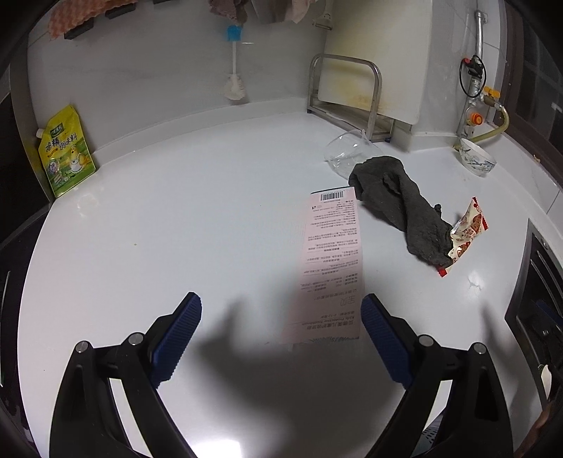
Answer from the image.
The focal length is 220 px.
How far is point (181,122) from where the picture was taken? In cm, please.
38.4 cm, roughly.
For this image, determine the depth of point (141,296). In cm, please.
Depth: 16.0 cm.
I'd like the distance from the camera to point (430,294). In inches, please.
Estimated at 6.5 in.
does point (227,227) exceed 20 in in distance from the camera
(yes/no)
no
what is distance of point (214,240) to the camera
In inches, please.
8.1 in or so.
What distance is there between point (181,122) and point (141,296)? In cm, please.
Roughly 38.6 cm in a straight line.
